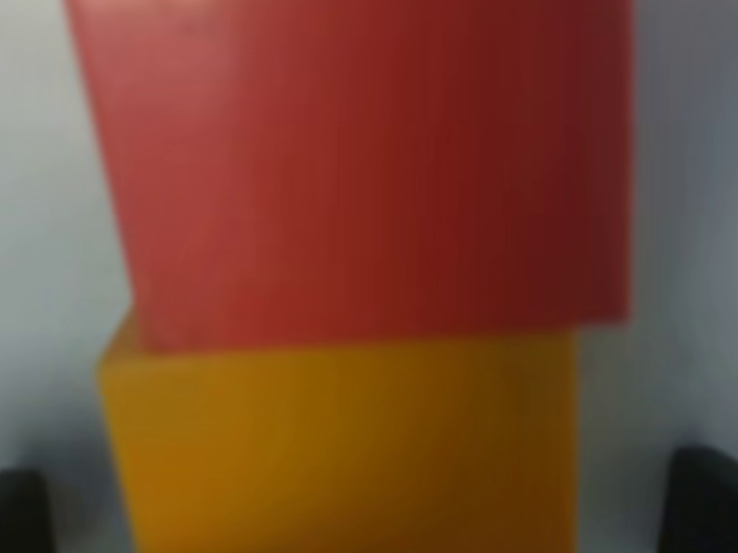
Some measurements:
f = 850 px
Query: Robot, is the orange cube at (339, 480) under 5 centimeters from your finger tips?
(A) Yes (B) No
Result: A
